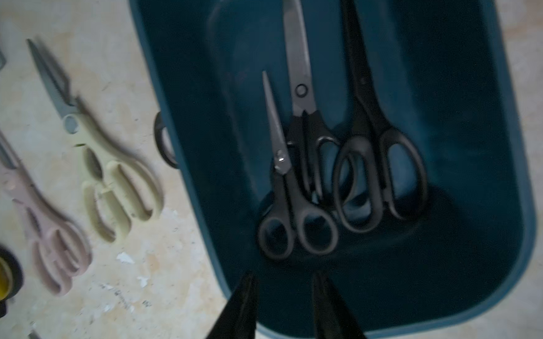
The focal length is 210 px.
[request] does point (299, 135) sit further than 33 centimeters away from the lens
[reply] Nope
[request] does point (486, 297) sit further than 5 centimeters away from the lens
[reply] Yep
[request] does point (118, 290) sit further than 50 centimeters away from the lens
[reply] Nope
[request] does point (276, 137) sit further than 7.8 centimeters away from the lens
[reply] Yep
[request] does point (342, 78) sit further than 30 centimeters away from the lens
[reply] Nope
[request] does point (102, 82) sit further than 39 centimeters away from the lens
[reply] Nope
